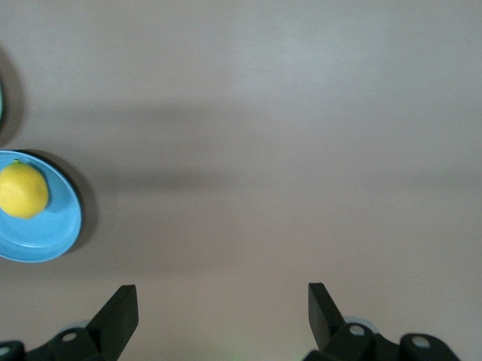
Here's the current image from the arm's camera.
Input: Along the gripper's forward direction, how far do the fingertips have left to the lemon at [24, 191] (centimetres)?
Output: 27.5 cm
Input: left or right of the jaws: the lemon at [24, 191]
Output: left
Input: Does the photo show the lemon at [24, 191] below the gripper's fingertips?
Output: no
